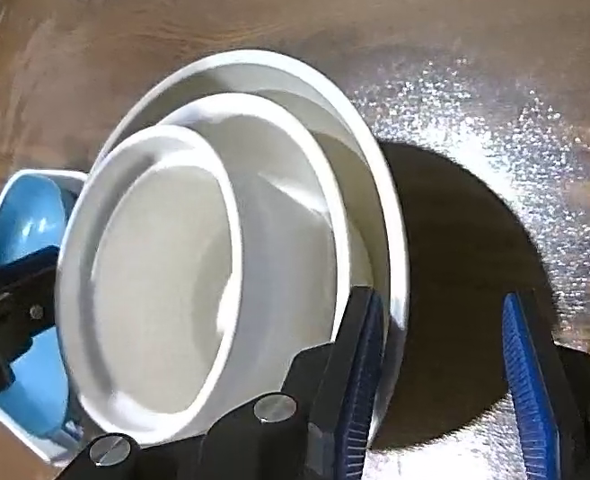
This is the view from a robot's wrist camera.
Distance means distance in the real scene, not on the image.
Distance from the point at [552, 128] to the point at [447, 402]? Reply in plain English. ~93 mm
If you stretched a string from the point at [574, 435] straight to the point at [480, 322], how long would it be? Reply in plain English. Roughly 96 mm.
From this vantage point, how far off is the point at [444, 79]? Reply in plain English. About 184 mm.
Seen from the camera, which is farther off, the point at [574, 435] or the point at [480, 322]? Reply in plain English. It's the point at [480, 322].
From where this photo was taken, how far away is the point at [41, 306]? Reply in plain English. 181 mm from the camera.
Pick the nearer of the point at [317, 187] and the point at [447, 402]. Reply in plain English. The nearer one is the point at [317, 187].
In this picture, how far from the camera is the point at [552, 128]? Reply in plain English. Somewhere near 157 mm.
